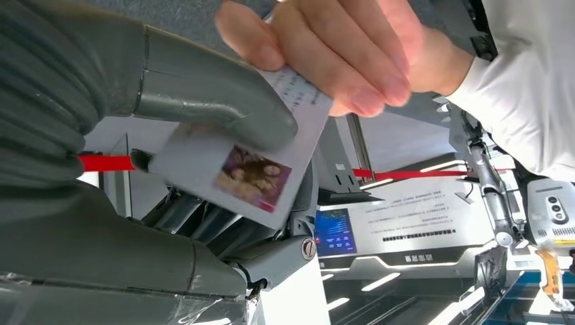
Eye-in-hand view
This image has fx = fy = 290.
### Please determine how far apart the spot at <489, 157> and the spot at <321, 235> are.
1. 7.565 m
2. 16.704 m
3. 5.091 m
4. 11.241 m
1. 7.565 m

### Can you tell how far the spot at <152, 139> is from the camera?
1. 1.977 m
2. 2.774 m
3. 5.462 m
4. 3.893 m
2. 2.774 m

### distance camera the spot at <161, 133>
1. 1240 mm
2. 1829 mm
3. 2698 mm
3. 2698 mm

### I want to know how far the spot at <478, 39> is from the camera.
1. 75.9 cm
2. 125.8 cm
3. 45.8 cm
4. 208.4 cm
1. 75.9 cm

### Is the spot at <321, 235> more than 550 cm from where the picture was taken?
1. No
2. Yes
2. Yes

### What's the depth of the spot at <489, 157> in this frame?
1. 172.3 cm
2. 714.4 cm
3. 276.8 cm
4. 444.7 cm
1. 172.3 cm

